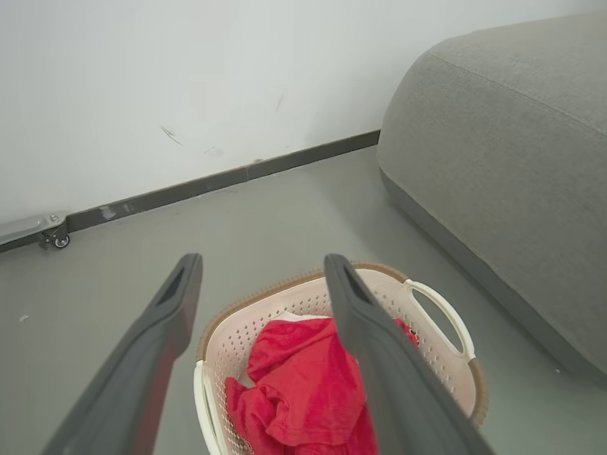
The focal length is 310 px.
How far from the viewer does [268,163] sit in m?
0.850

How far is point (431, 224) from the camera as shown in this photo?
616 mm

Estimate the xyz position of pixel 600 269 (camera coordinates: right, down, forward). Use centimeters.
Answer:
(33.7, 4.8, 36.8)

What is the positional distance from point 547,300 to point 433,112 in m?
0.325

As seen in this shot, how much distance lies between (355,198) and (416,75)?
1.049 feet

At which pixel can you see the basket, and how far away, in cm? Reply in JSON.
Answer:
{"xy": [270, 294], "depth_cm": 41.9}

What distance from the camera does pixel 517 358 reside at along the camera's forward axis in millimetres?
535

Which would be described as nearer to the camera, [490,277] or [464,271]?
[490,277]

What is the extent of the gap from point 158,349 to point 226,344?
1.235ft

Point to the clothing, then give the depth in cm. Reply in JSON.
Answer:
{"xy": [295, 378], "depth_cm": 36.5}

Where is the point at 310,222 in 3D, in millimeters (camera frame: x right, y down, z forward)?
(14, -11, 745)

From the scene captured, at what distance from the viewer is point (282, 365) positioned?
389mm

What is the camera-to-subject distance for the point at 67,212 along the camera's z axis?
2.218 ft

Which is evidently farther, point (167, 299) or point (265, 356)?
point (265, 356)

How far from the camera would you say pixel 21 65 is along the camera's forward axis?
0.485 metres

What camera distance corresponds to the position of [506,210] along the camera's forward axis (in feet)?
1.489

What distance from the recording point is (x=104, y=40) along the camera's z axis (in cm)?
52.4

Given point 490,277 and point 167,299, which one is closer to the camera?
point 167,299

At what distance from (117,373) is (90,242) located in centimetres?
78.0
